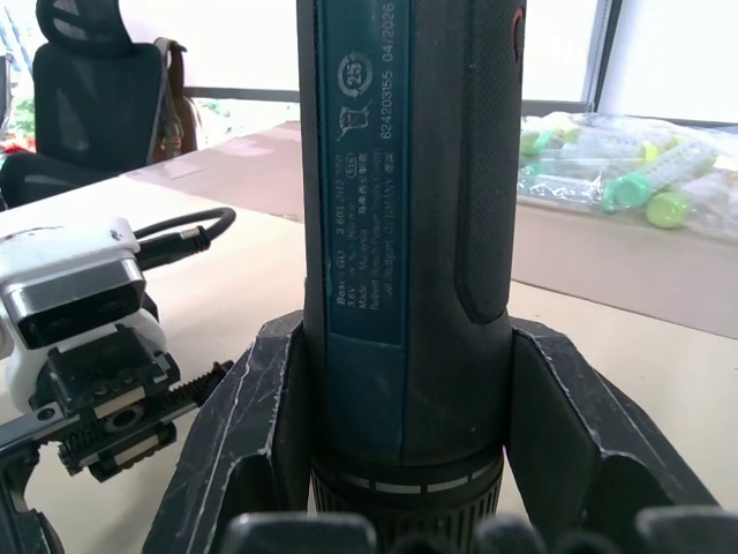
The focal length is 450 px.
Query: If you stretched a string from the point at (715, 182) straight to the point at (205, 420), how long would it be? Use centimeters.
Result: 51.1 centimetres
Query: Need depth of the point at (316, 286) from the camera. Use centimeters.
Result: 7.3 centimetres
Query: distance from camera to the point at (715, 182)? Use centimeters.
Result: 42.0 centimetres
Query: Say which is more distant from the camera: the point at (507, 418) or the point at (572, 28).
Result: the point at (572, 28)
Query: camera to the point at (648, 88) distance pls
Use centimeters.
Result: 75.4 centimetres
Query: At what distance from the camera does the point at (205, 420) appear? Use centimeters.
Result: 6.2 centimetres
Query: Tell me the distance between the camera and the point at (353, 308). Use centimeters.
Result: 7.0 centimetres
